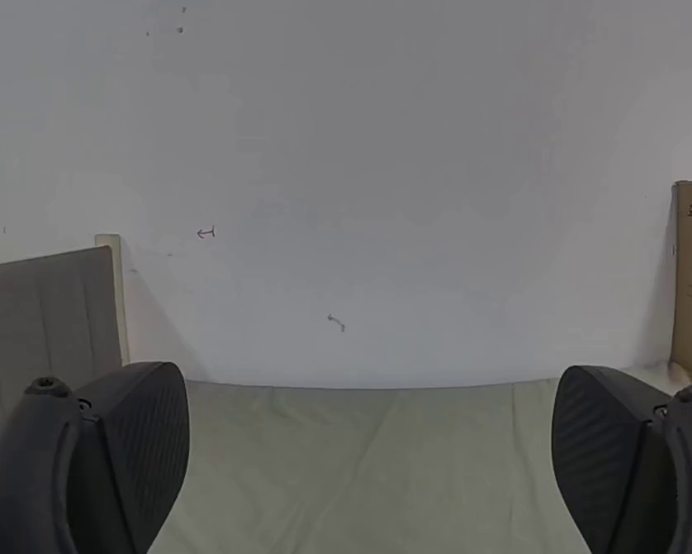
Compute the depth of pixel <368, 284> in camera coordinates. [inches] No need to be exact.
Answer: It's roughly 46 in from the lens.
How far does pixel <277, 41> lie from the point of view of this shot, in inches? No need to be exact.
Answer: The camera is 43 in from pixel <277, 41>.
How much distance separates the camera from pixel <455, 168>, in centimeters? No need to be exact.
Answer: About 110 cm.
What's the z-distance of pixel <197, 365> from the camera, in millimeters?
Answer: The camera is 1259 mm from pixel <197, 365>.
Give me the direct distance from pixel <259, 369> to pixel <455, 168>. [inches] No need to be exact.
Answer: ~29 in
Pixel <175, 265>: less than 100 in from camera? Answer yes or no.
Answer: yes
